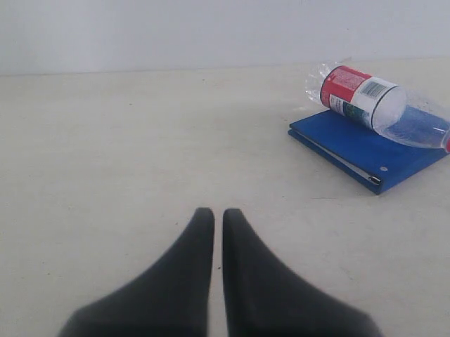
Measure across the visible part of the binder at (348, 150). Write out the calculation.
True size ~ 15.4 cm
Edges: (289, 129), (414, 173)
Size in the image = sqrt((414 - 289)**2 + (173 - 129)**2) = 133 px
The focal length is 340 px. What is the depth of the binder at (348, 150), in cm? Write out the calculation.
Depth = focal length * true size / size in the image = 340 * 15.4 / 133 = 39.4 cm
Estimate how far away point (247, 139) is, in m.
0.458
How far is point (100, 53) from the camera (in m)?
0.606
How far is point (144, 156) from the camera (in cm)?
41.9
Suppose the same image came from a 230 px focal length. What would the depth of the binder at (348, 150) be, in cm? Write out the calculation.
Depth = focal length * true size / size in the image = 230 * 15.4 / 133 = 26.6 cm
